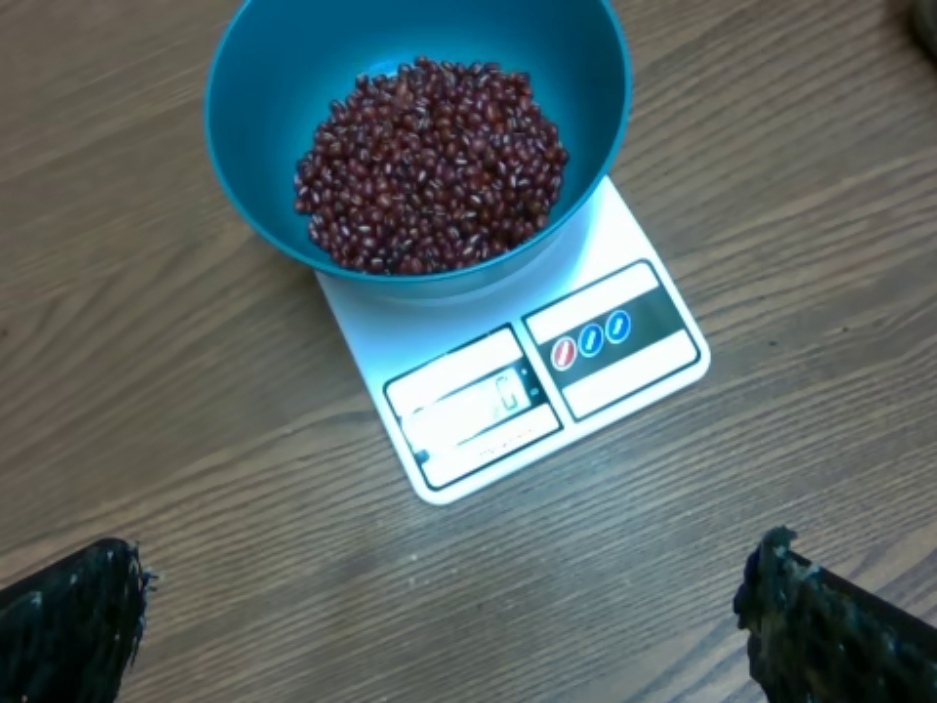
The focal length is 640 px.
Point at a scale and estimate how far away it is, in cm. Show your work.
Position in the image: (512, 364)
Opposite edges: (372, 395), (661, 261)
Size in pixels = √((661 − 372)² + (395 − 261)²) = 319 px
True size ≈ 15.1 cm
Depth = focal length × true size ÷ size in pixels = 640 × 15.1 ÷ 319 = 30.3 cm
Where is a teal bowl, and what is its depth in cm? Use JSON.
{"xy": [299, 47], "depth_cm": 28.8}
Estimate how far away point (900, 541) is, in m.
0.280
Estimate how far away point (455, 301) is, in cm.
30.2
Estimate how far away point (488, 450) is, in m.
0.291
